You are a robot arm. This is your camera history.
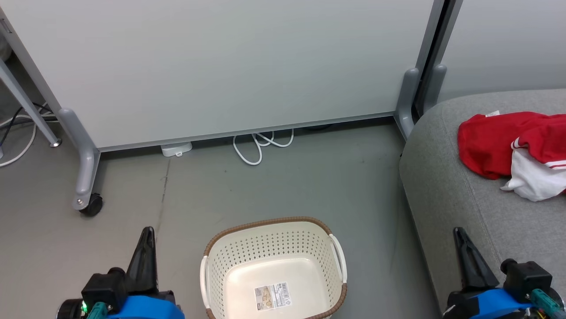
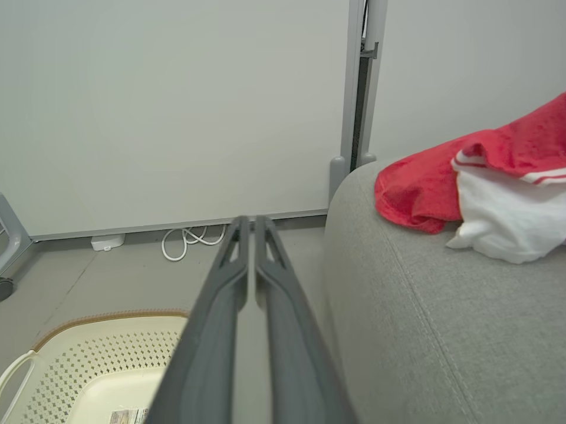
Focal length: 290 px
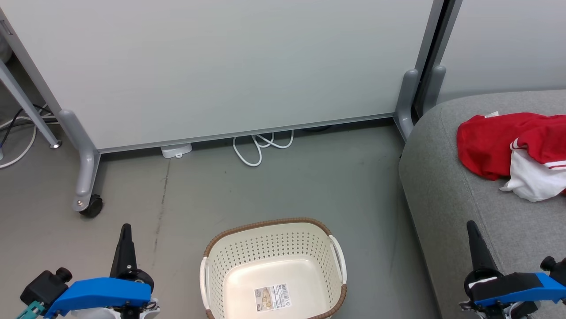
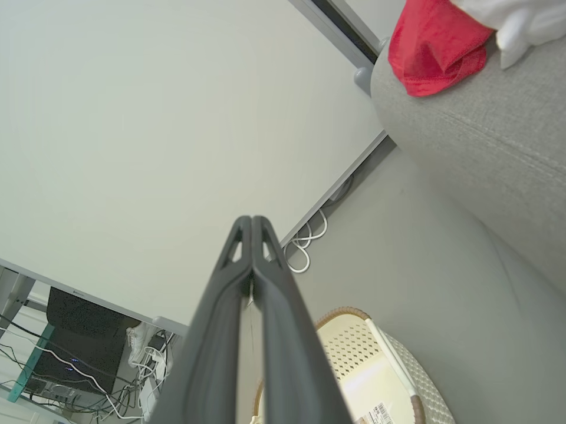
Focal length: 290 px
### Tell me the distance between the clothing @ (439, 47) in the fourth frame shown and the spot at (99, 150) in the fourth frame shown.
691 mm

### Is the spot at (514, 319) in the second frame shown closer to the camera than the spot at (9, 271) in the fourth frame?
yep

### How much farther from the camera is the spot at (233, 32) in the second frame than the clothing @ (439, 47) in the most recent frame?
343 mm

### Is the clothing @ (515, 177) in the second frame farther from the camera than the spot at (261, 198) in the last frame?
nope

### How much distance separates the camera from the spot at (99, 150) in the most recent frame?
641 mm

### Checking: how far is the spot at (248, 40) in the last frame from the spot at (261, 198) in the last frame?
385 mm

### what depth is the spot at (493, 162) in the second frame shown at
263 mm

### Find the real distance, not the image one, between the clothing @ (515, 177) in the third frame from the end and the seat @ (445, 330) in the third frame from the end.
140 mm

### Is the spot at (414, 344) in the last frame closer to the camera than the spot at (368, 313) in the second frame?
nope

